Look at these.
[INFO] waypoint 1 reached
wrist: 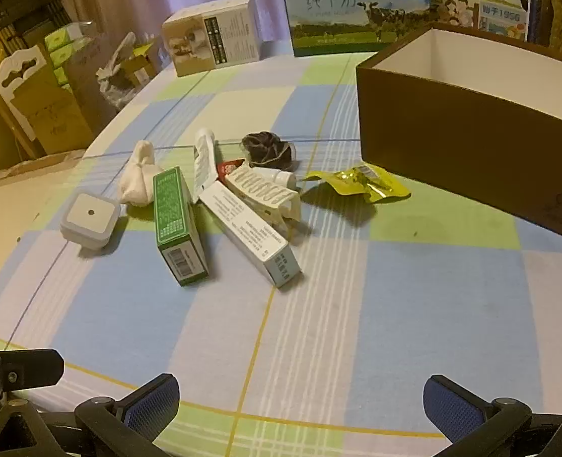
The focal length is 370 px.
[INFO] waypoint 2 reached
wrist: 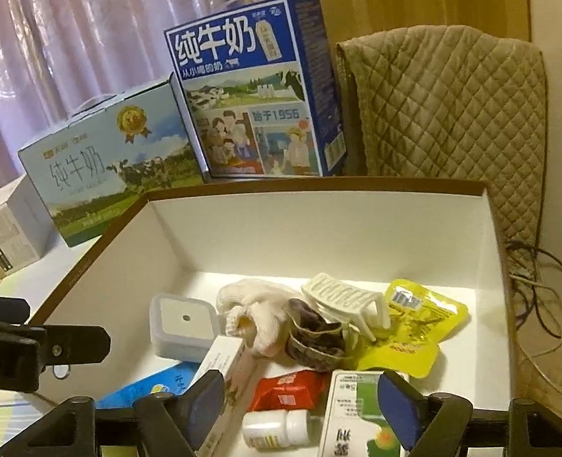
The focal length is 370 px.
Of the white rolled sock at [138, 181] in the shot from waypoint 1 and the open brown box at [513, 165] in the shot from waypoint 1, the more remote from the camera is the white rolled sock.
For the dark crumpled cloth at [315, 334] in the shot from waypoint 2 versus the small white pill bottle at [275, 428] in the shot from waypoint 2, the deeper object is the dark crumpled cloth.
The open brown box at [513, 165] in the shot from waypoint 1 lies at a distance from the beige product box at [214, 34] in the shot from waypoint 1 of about sixty-two centimetres.
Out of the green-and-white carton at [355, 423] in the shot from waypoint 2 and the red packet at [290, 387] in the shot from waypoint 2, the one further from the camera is the red packet.
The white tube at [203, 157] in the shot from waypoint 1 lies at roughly forty-seven centimetres from the camera.
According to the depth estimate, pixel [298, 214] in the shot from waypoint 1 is thirty-four centimetres from the camera.
